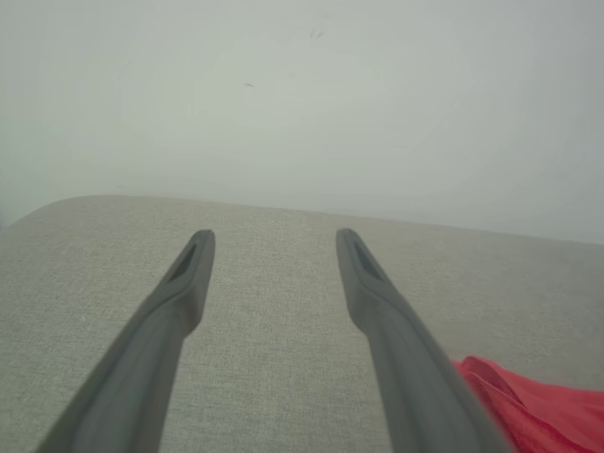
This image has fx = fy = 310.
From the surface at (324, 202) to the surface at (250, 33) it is 346 millimeters.
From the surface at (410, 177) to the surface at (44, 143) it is 759 millimeters.
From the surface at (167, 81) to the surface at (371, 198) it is 458 millimeters.
